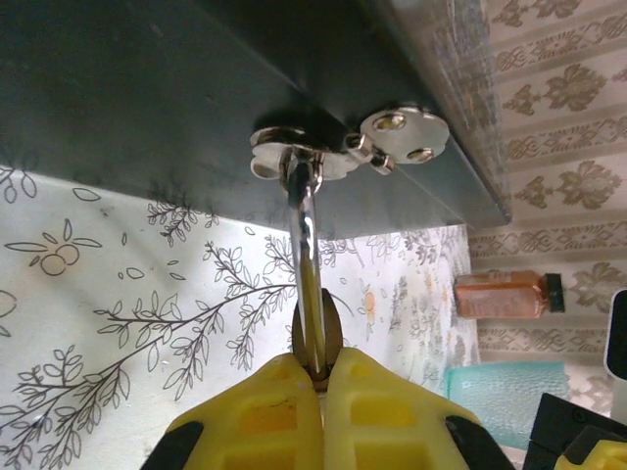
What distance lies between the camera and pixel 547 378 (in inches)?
12.60

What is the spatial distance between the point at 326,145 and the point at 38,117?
2.01 inches

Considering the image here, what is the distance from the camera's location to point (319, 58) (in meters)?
0.052

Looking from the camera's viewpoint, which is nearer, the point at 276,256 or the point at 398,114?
the point at 398,114

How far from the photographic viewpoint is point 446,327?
0.386m

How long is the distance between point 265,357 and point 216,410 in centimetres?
8.0

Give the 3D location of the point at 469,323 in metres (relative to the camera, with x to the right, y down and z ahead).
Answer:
(0.199, 0.114, 0.494)

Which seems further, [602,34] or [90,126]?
[602,34]

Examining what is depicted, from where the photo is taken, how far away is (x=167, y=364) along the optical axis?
0.358 ft

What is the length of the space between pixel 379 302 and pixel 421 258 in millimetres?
109

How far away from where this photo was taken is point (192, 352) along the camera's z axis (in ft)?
0.384

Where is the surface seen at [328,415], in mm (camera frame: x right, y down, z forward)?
(2, 31, 65)

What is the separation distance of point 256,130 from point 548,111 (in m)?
0.616

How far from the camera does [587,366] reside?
0.510 m

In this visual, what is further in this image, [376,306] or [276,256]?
[376,306]

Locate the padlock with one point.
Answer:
[311,284]

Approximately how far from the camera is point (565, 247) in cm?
53.2

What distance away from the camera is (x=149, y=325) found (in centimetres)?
10.6
